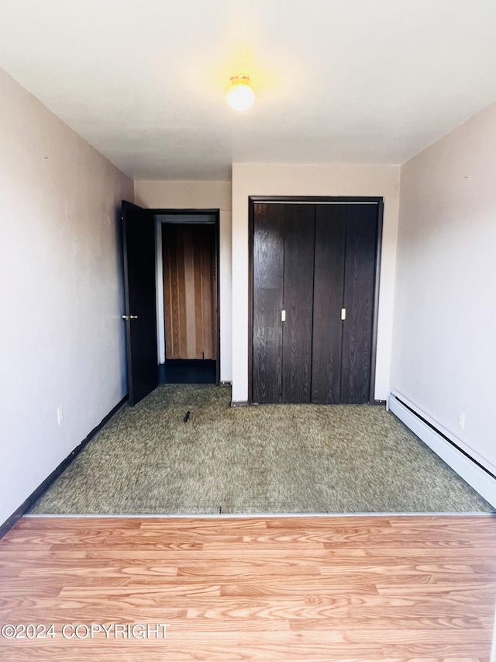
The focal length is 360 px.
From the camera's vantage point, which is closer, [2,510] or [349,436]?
[2,510]

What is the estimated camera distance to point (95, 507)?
218 cm

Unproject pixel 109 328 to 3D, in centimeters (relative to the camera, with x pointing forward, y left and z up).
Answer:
(353, 135, 2)

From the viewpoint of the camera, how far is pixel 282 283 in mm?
3816

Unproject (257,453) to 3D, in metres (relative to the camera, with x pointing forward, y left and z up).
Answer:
(2.88, -0.08, -0.97)

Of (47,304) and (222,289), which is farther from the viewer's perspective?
(222,289)

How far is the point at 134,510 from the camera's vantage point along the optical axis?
2158mm

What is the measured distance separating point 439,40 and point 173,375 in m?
4.43

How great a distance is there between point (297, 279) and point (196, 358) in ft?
8.80

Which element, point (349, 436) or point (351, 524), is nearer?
point (351, 524)

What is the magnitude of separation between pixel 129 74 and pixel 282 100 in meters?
0.91

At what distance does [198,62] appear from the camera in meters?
1.88

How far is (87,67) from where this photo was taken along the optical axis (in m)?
1.91

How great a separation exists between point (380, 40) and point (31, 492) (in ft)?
10.1

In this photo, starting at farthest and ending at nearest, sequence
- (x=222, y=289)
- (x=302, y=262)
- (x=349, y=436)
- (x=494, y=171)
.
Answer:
(x=222, y=289) → (x=302, y=262) → (x=349, y=436) → (x=494, y=171)

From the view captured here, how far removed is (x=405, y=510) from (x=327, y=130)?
2.66 meters

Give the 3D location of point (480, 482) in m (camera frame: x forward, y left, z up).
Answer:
(2.33, -1.49, -0.97)

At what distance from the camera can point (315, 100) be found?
2.26 metres

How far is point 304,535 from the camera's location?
1.96 metres

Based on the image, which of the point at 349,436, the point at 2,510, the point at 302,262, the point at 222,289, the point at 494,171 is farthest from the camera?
the point at 222,289

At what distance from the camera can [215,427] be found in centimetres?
340

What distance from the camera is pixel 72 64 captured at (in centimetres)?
187

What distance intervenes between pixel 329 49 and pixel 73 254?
7.03ft
